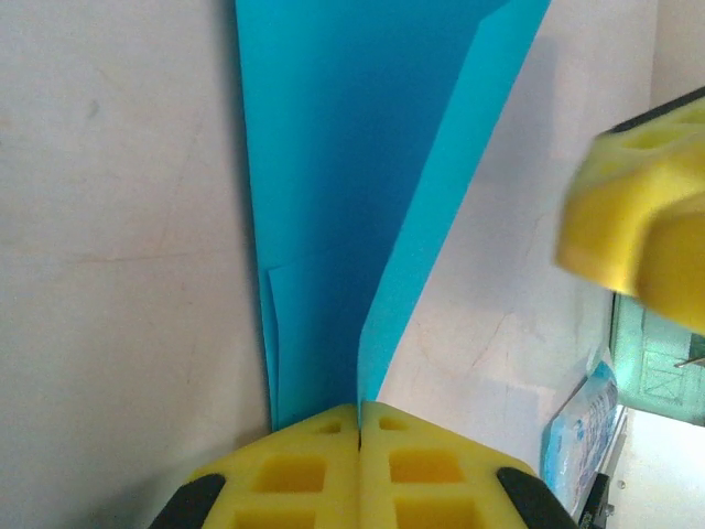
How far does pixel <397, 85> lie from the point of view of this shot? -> About 7.9 cm.
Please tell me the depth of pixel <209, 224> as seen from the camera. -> It's 6.8 cm away.
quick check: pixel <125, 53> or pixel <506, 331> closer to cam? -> Pixel <125, 53> sits closer.
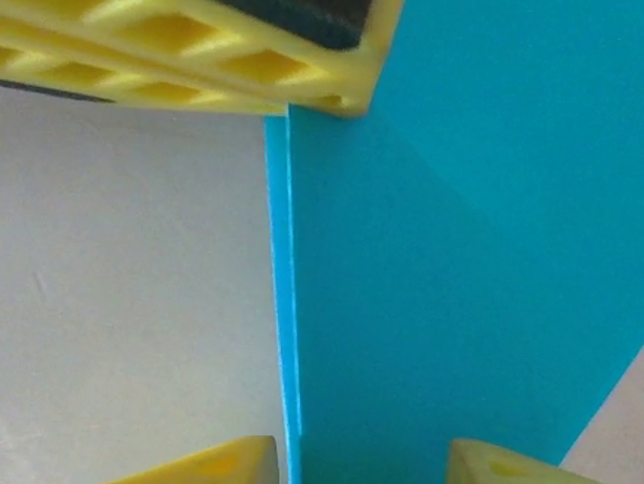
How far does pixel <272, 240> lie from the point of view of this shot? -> About 11.9 cm.
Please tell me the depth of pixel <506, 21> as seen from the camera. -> It's 11.8 cm away.
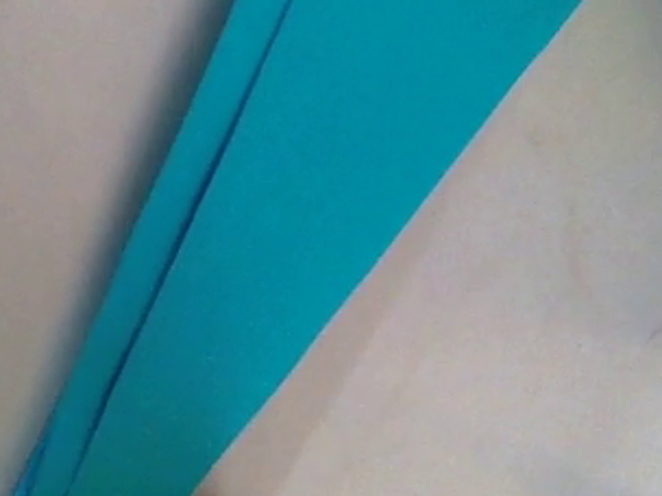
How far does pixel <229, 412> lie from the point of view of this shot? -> About 9.2 cm.
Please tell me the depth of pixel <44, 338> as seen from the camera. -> It's 7.4 cm away.
